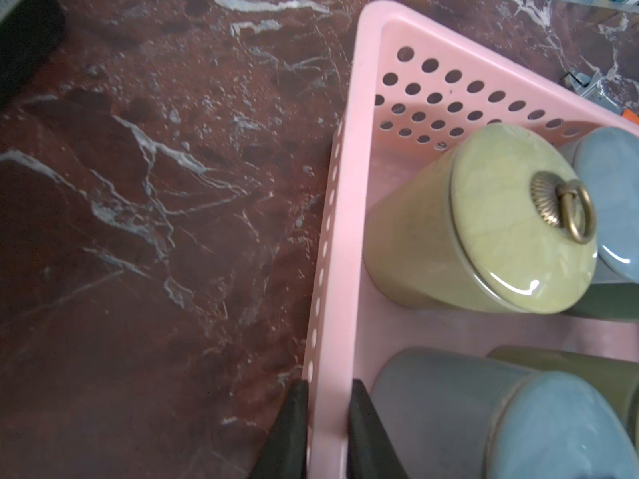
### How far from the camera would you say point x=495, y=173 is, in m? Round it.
0.11 m

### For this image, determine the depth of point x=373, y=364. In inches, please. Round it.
6 in

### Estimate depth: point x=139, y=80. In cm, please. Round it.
16 cm

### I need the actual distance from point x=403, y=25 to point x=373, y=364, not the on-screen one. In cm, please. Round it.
17 cm

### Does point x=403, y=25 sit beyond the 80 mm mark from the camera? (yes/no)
Yes

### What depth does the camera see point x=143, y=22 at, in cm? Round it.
17 cm

